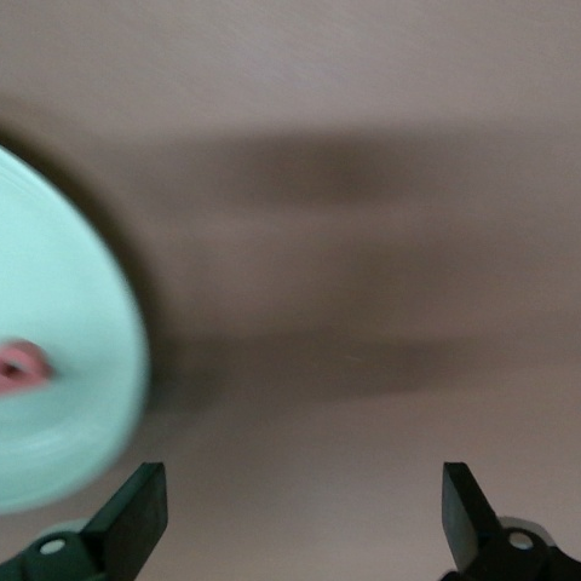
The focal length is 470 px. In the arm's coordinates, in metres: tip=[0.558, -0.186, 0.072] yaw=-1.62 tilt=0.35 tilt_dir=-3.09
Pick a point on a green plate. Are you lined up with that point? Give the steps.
Green plate: at (30, 304)
Where the gripper would land: (308, 355)
Offset right in the picture ≈ -0.126 m
Offset up in the picture ≈ 0.035 m
Picture right, in the arm's axes = (cos(yaw), sin(yaw)) = (cos(-1.62), sin(-1.62)) = (-0.049, -0.999)
Picture up, in the arm's axes = (-sin(yaw), cos(yaw)) = (0.999, -0.049)
Move = offset right × picture right + offset up × picture up = -0.126 × (-0.049, -0.999) + 0.035 × (0.999, -0.049) = (0.041, 0.124) m
Target = tip + move = (0.558, -0.186) + (0.041, 0.124) = (0.599, -0.062) m
Length of the move = √(0.041² + 0.124²) = 0.131 m
Lined up (within 0.02 m)? 0.131 ≥ 0.02, so no
